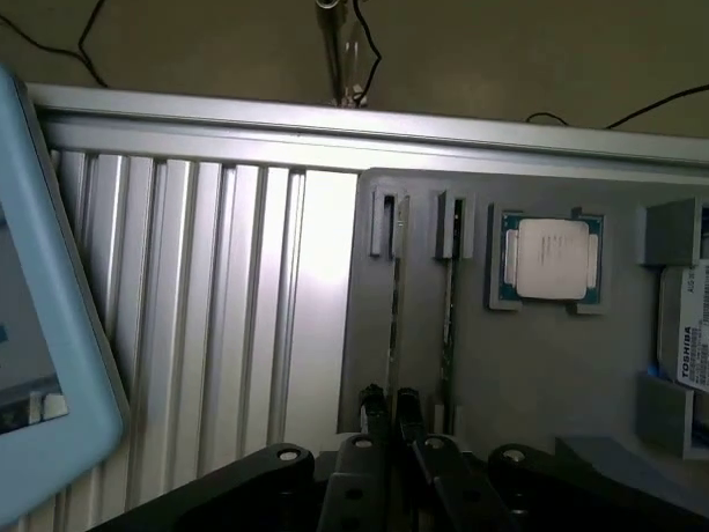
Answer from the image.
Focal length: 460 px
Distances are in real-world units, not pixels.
distance between the spot at column 555, row 399 and the spot at column 376, row 159: 167 mm.
the spot at column 479, row 296 depth (from camera): 251 mm.
the spot at column 376, row 159 range from camera: 259 mm.
depth to the spot at column 540, row 85: 1126 mm.
deeper of the spot at column 555, row 399 and the spot at column 204, row 489: The spot at column 555, row 399.
